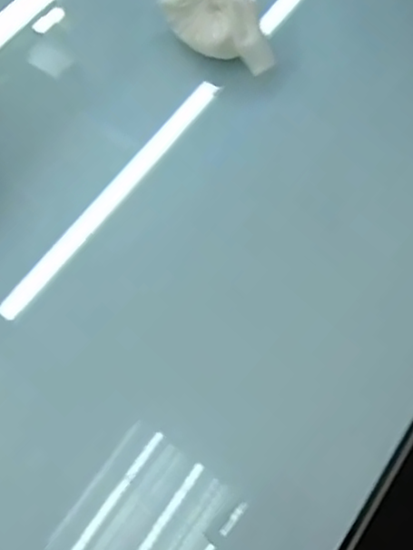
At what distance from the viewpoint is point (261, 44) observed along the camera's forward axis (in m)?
0.361

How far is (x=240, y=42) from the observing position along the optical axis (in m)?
0.361

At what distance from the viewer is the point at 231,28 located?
0.358m

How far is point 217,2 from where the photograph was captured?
0.358 m
